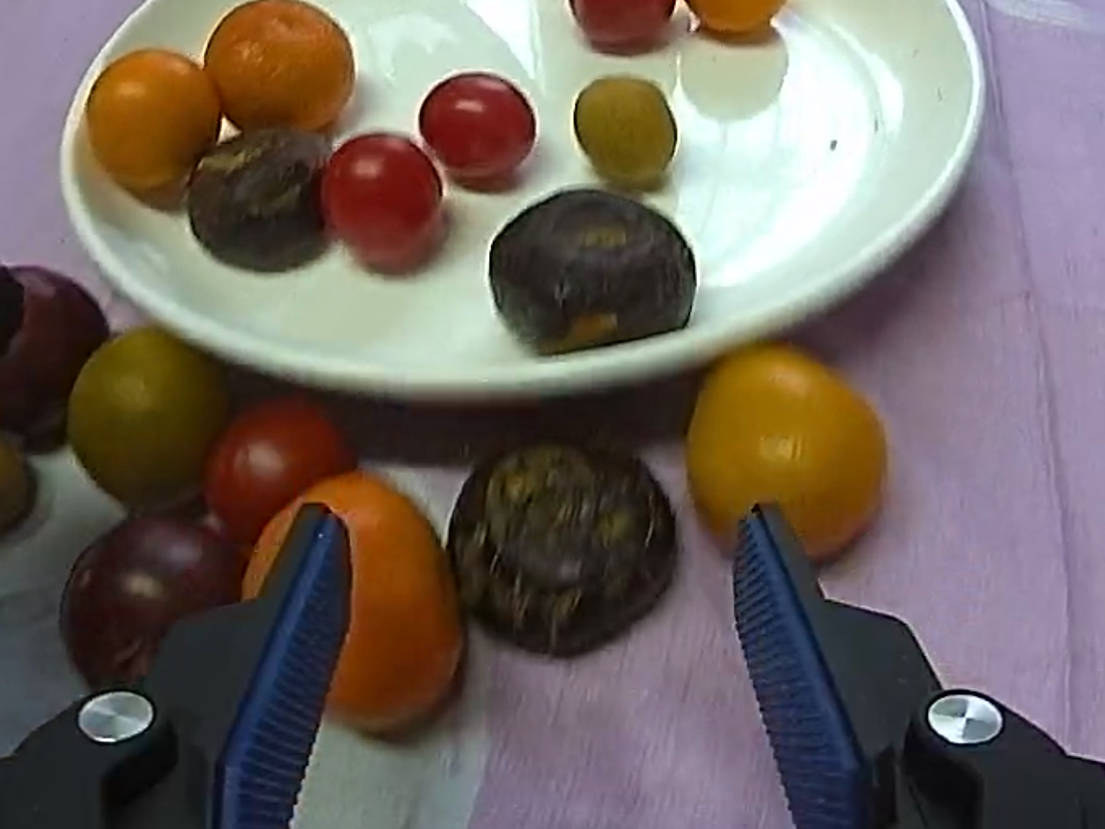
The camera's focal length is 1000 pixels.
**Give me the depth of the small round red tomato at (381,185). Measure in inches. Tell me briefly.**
9.1 inches from the camera.

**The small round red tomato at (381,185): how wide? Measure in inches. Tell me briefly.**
Somewhere near 1.2 inches.

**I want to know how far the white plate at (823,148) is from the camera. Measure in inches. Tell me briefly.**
About 10.3 inches.

